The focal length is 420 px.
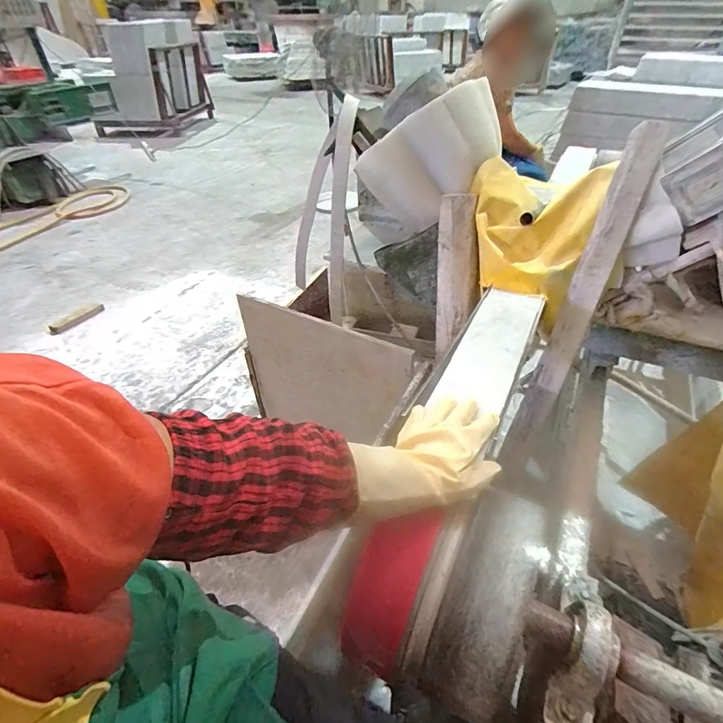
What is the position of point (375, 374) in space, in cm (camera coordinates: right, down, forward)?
(3.4, 3.2, 105.3)

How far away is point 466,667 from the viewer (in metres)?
0.432

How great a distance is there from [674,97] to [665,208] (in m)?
1.741

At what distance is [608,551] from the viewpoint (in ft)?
4.037

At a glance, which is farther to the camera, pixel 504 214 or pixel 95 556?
pixel 504 214

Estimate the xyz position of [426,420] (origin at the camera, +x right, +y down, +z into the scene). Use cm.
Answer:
(8.7, 7.9, 56.3)

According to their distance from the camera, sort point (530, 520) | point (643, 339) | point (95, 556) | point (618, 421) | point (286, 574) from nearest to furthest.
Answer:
1. point (95, 556)
2. point (530, 520)
3. point (643, 339)
4. point (286, 574)
5. point (618, 421)

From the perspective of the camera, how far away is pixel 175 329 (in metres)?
2.040

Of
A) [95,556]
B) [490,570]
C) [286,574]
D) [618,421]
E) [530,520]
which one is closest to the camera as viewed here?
[95,556]

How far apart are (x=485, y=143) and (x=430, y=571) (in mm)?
809

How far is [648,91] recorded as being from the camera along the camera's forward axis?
2035mm

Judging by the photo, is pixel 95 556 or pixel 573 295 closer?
pixel 95 556

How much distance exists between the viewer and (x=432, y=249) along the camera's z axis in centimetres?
93.7

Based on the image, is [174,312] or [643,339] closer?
[643,339]

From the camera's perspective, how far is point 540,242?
0.828m

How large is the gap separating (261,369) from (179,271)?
4.919 feet

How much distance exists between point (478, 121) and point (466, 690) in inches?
36.90

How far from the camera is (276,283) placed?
2.251m

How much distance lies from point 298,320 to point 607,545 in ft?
3.644

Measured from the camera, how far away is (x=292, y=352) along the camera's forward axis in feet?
3.819

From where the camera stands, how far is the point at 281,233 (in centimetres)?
275.1

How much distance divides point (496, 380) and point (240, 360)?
4.607ft

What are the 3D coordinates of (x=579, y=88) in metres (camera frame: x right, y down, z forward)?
(1.066, -1.338, 2.054)
